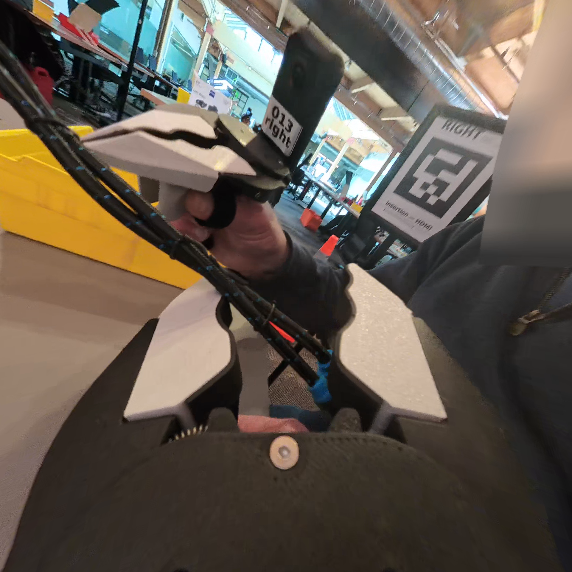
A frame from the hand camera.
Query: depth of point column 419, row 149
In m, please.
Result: It's roughly 0.624 metres from the lens.
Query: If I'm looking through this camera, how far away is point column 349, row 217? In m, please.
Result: It's 4.162 metres away.
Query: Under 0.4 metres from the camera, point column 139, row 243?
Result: Yes
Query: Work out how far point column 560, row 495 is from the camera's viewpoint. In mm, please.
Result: That's 161 millimetres.
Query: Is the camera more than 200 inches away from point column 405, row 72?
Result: No
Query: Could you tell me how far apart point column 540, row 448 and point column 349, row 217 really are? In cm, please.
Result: approx 429.6 centimetres
